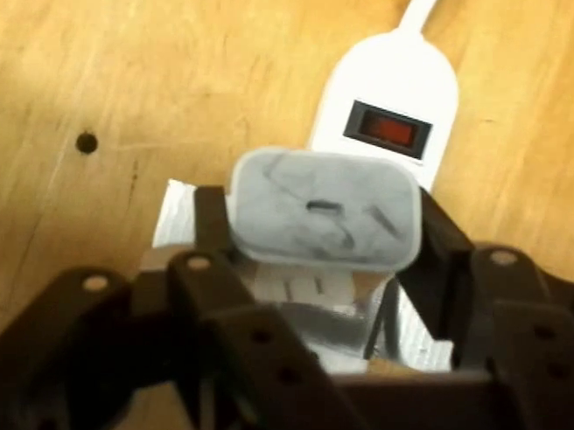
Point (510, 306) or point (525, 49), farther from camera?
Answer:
Point (525, 49).
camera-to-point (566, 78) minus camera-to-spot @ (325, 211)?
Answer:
About 5.9 inches.
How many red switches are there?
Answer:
Just one.
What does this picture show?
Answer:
A dark gripper holds a pale grey rounded rectangular object above a wooden surface, with a white power strip with a red switch behind it.
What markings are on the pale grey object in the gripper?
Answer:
It has dark, smudgy streaks across its face.
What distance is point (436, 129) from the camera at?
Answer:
About 10.0 inches.
